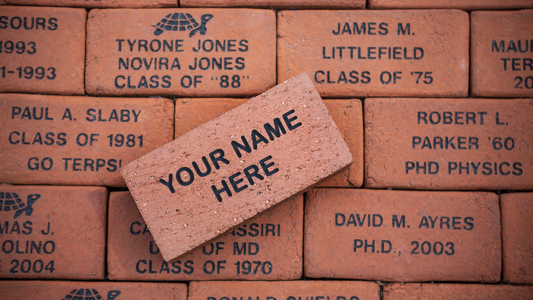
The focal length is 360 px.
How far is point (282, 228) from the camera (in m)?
0.376
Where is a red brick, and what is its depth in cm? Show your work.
Pixel: (217, 140)
Edges: (143, 215), (330, 116)
Size in pixels = sqrt((330 - 143)**2 + (215 - 116)**2) = 212 px
Physical size ~ 20.0 cm
Distance = focal length * physical size / size in pixels = 360 * 20.0 / 212 = 34.0 cm
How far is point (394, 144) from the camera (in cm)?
37.8
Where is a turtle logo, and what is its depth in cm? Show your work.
Pixel: (182, 23)
Edges: (152, 25), (212, 17)
Size in pixels = sqrt((212 - 152)**2 + (25 - 17)**2) = 61 px
Physical size ~ 6.5 cm
Distance = focal length * physical size / size in pixels = 360 * 6.5 / 61 = 38.4 cm
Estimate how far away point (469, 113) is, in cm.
37.7
